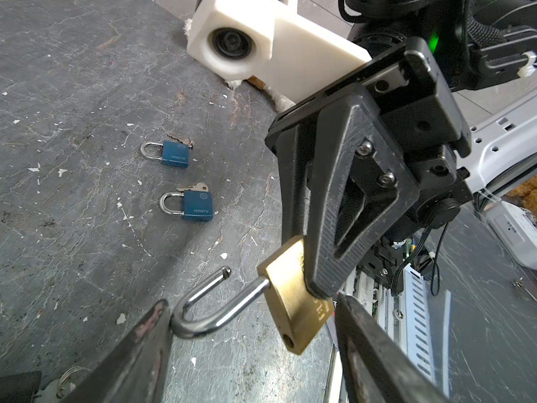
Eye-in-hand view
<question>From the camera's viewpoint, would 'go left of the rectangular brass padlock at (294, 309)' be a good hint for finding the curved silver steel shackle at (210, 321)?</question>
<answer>Yes</answer>
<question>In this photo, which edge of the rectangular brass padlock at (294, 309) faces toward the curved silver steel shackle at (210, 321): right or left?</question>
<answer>Left</answer>
